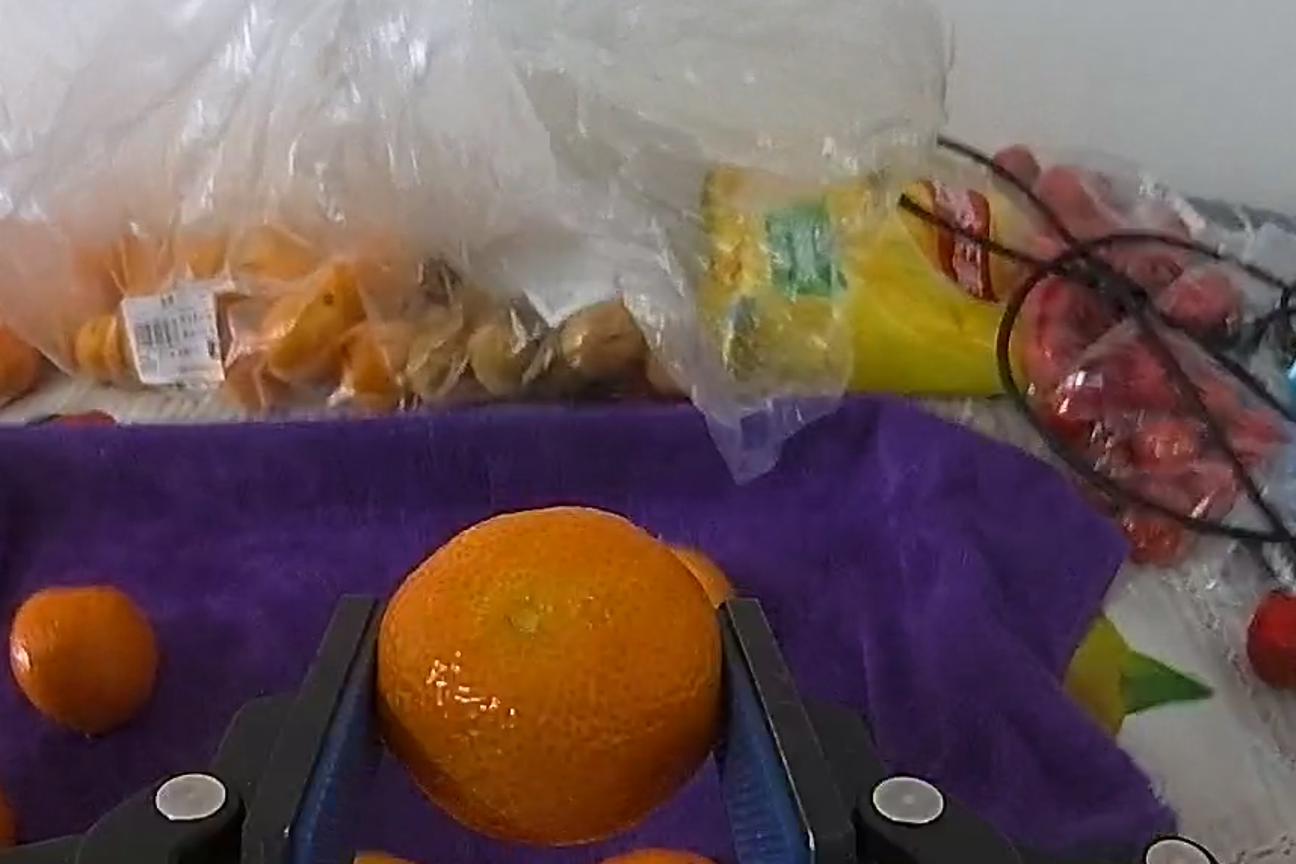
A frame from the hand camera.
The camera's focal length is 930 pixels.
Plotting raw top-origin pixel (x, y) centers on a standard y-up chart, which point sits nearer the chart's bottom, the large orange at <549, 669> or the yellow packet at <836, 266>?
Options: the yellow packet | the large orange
the yellow packet
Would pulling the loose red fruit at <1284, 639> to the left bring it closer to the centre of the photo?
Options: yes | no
yes
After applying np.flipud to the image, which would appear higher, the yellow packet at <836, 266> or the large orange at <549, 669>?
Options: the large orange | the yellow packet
the large orange
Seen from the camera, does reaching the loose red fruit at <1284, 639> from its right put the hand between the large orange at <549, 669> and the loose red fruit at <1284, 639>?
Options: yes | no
no
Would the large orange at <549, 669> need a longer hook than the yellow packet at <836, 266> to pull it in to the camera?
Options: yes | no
no
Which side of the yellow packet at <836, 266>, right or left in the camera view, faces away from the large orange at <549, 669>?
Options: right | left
right
